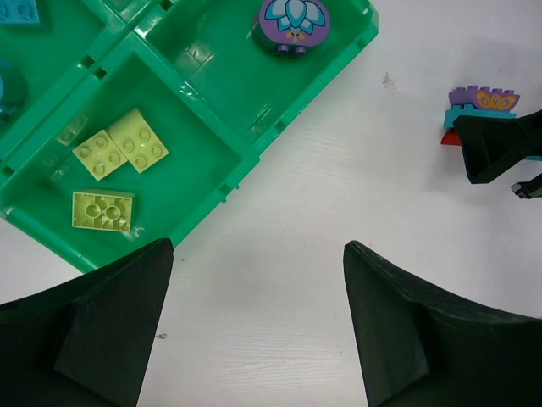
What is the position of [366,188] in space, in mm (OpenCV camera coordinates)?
(108, -22, 362)

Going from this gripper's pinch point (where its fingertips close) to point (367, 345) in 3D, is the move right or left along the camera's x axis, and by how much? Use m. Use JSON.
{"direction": "right", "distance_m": 0.039}

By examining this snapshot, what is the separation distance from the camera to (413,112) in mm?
356

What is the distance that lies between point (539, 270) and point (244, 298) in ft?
1.343

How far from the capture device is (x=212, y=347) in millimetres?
362

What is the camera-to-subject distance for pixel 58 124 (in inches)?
8.29

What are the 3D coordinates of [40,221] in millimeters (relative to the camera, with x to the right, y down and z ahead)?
(-181, 10, 261)

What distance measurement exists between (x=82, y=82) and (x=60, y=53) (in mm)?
92

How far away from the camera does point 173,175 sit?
308 mm

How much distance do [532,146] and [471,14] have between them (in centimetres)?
18.4

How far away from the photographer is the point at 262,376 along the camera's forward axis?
38.5 cm

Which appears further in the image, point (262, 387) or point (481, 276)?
point (481, 276)

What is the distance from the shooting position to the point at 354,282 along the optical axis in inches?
5.04

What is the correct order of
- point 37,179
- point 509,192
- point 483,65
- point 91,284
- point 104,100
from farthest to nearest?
point 509,192 > point 483,65 > point 37,179 > point 104,100 > point 91,284

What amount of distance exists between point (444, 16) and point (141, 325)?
401 mm

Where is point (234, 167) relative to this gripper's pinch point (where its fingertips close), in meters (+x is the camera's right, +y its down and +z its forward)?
(-0.019, -0.047, 0.095)

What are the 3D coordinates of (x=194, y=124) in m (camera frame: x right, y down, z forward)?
(-0.066, -0.076, 0.300)

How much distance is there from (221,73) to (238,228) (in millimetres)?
149

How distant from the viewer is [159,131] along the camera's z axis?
297 millimetres

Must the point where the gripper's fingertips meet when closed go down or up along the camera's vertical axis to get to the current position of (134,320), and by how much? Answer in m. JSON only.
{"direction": "down", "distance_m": 0.020}

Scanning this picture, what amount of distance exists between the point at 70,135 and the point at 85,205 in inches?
2.59

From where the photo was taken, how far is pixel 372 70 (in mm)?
335

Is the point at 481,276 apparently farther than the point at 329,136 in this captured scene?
Yes

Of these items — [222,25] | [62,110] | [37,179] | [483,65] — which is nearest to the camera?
[62,110]

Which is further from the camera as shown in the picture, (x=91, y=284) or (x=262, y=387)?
(x=262, y=387)

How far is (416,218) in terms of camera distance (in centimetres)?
38.5

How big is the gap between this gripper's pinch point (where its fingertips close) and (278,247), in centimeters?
20.6
